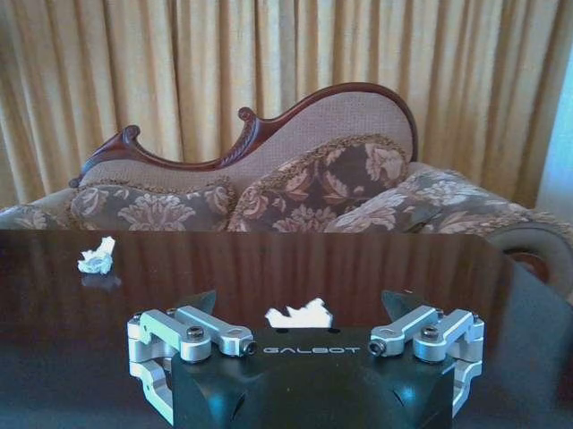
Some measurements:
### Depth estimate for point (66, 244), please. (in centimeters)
50.8

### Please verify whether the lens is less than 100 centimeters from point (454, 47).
Nope.

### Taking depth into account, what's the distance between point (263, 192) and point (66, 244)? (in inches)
38.8

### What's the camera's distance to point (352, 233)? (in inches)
21.3

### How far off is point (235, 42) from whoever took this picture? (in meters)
2.023

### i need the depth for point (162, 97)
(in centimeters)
211.2

